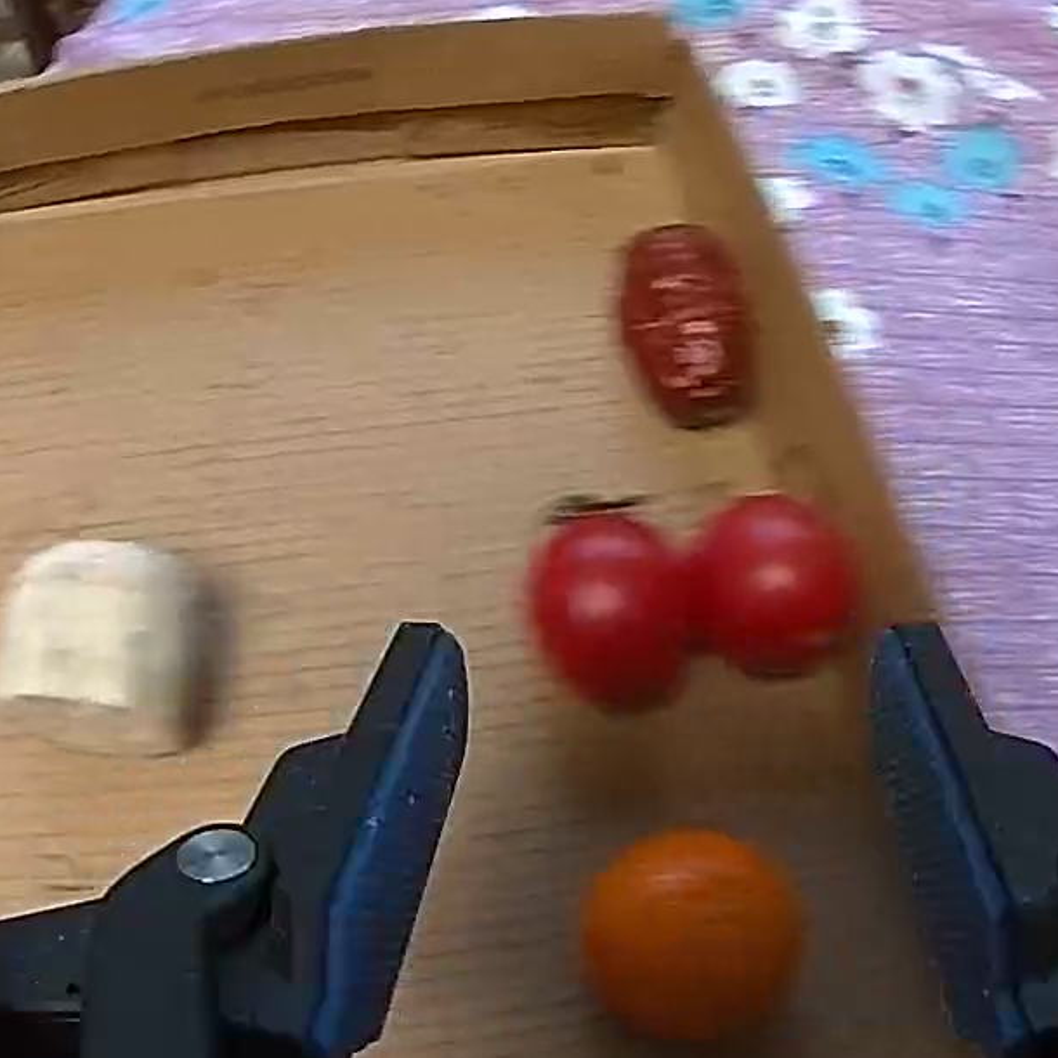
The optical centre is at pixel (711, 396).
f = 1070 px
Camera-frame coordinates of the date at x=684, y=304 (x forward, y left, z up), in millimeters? [221, -4, 14]
